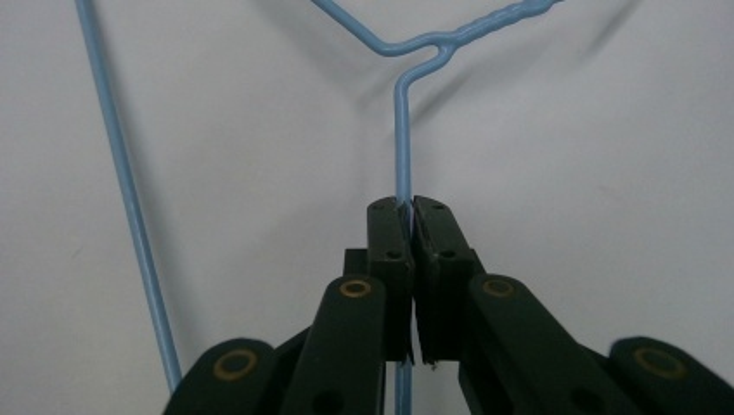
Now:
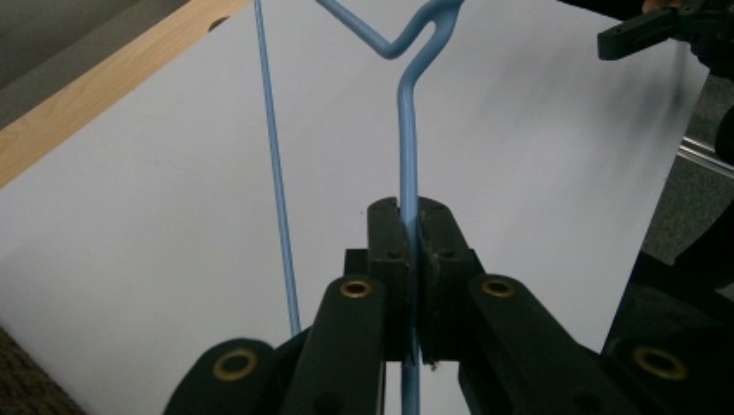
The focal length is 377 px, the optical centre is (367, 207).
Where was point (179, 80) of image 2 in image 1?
out of view
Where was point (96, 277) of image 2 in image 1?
out of view
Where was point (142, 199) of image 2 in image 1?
out of view
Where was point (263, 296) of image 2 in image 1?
[98, 113]
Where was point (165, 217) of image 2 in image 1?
out of view
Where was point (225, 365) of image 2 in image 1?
on the gripper
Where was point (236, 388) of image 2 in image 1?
on the gripper
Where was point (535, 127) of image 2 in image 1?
out of view
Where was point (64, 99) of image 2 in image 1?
out of view
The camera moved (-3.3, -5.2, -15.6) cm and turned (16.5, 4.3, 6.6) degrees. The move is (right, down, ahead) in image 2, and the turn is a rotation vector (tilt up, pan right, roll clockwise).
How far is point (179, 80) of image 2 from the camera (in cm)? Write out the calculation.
Same point in image 1: out of view, so can't triangulate
Estimated depth ≈ 40.5 cm
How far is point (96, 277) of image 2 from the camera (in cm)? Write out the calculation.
Same point in image 1: out of view, so can't triangulate
Estimated depth ≈ 30.1 cm
